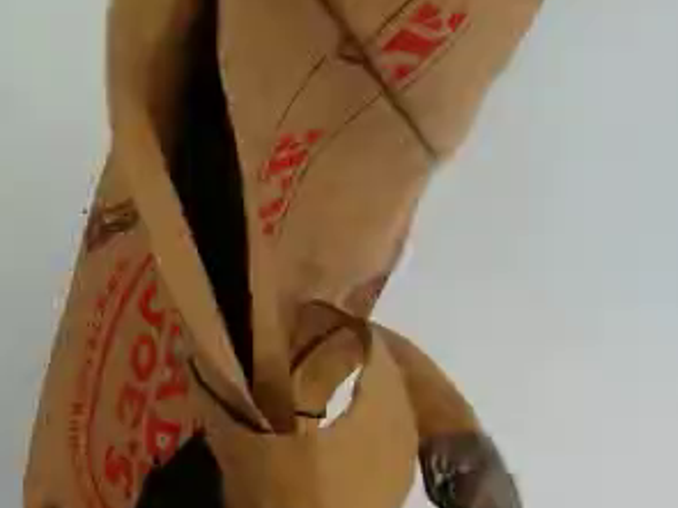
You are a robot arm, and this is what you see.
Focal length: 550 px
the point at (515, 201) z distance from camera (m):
1.016
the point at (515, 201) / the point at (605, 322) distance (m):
0.278
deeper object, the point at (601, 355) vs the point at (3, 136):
point at (601, 355)
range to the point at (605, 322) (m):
1.073
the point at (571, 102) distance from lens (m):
1.076
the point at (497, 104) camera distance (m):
1.010
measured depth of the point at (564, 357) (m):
1.033
